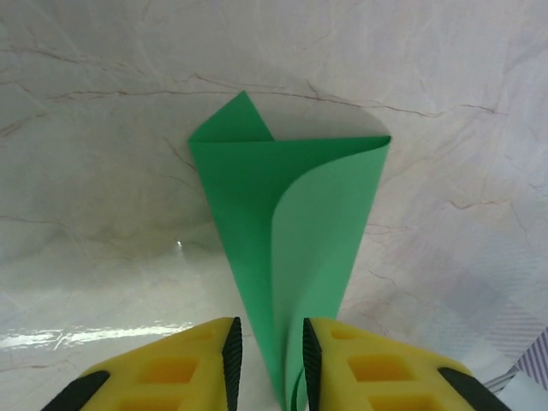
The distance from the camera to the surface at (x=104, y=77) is 0.071 metres.
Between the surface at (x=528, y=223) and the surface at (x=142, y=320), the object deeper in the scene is the surface at (x=528, y=223).
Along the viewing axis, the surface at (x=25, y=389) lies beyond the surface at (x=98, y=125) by 0.026 metres.
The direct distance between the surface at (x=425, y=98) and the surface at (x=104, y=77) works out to 0.106 metres.
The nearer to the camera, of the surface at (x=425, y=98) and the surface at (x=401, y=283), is the surface at (x=425, y=98).
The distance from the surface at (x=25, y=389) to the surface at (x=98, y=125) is 0.086 metres.
